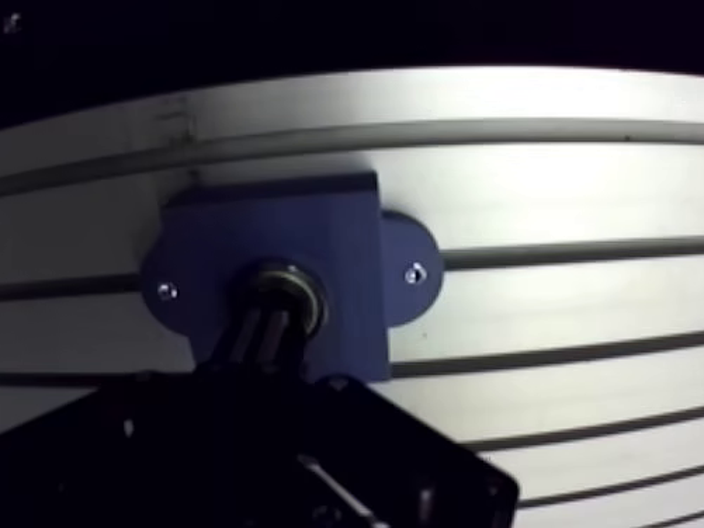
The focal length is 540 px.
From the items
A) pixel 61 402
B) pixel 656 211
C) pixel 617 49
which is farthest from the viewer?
pixel 61 402

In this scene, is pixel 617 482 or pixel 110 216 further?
pixel 617 482

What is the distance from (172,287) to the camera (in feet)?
0.67

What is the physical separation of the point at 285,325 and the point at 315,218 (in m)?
0.04

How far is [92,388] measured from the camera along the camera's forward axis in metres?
0.24

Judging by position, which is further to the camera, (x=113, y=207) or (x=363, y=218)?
(x=113, y=207)

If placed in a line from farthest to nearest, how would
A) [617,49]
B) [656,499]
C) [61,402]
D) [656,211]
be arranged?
[656,499] → [61,402] → [656,211] → [617,49]

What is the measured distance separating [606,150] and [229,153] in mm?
143

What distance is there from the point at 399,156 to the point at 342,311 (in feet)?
0.19

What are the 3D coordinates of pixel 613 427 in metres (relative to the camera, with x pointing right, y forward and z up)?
(0.135, 0.246, -0.084)

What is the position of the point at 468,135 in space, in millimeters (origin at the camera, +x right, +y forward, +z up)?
(43, 192, 47)

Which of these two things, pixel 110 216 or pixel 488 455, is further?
pixel 488 455

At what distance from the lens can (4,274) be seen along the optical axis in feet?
0.69

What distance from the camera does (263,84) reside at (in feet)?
0.59

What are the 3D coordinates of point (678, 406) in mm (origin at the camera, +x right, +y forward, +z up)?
(170, 237, -74)

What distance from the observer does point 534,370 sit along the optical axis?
227 millimetres

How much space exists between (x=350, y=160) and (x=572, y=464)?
0.634ft

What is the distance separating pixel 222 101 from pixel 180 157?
29 mm

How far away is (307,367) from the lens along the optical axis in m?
0.18

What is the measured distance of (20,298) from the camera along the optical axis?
21.8cm

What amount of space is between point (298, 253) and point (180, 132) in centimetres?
6.4

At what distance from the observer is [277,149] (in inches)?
7.66

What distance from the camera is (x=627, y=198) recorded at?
0.19 metres
